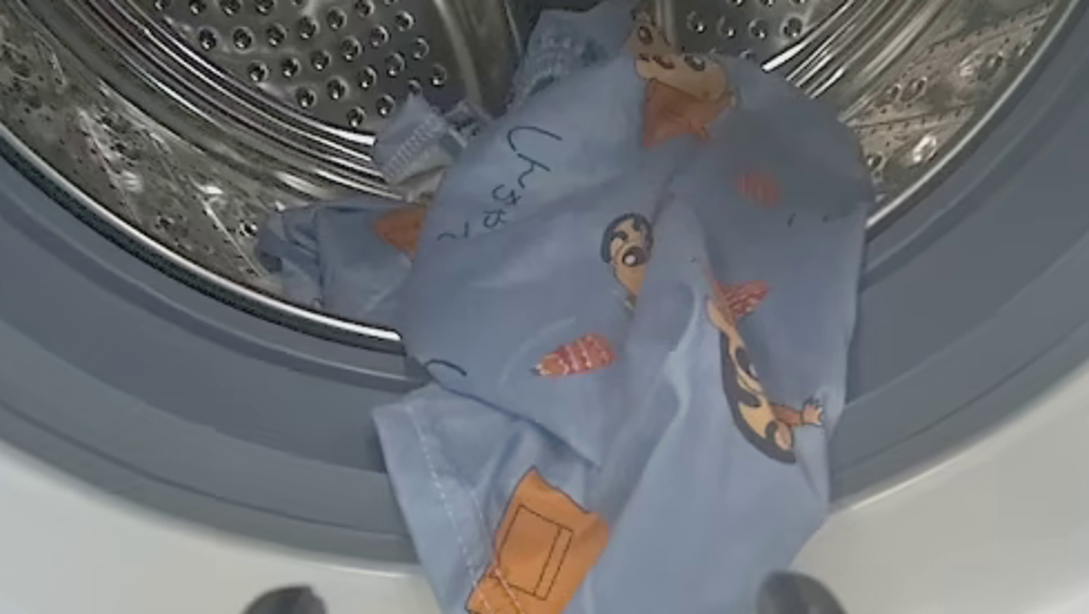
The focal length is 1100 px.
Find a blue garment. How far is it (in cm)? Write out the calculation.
Location: (616, 281)
Endpoints: (396, 487), (859, 258)
Apparent size = √((859 − 396)² + (487 − 258)²) = 517 px
Physical size ≈ 11.8 cm
Depth = focal length × physical size ÷ apparent size = 1100 × 11.8 ÷ 517 = 25.1 cm
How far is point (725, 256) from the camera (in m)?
0.25
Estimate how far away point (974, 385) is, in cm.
24.9
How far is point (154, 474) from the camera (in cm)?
25.8
